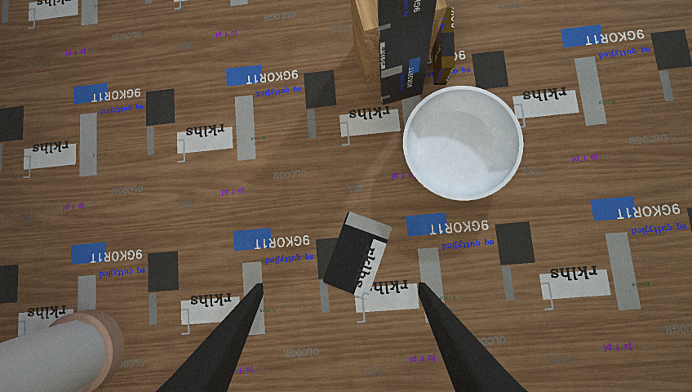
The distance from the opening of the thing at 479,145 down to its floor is 1.0 in.
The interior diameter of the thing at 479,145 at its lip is 4.6 in.
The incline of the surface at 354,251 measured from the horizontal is 0°.
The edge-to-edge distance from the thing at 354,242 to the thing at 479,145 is 2.3 in.
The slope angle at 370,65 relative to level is 90°.
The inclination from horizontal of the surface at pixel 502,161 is 46°.
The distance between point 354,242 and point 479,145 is 7.0 in.
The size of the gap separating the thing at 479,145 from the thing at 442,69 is 0.6 in.
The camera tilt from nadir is 7°.
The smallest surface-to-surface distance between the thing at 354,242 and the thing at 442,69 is 6.9 in.
